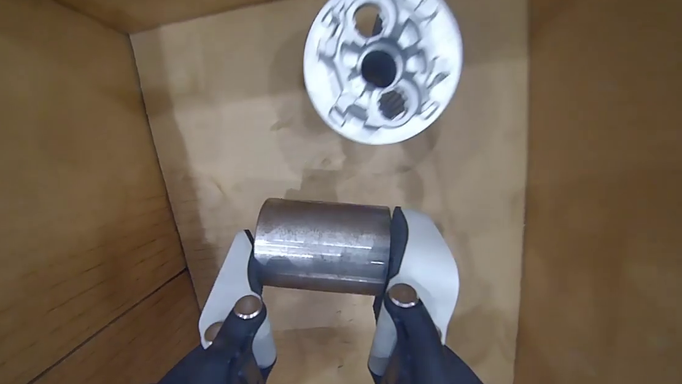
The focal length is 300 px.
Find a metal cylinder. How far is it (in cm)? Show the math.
Pixel: (308, 244)
Edges: (254, 240), (389, 251)
Apparent size = √((389 - 254)² + (251 - 240)²) = 135 px
Real size ≈ 4.9 cm
Distance = focal length · real size / apparent size = 300 · 4.9 / 135 = 10.9 cm
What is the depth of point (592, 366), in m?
0.127
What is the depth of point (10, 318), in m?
0.092
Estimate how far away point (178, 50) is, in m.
0.160
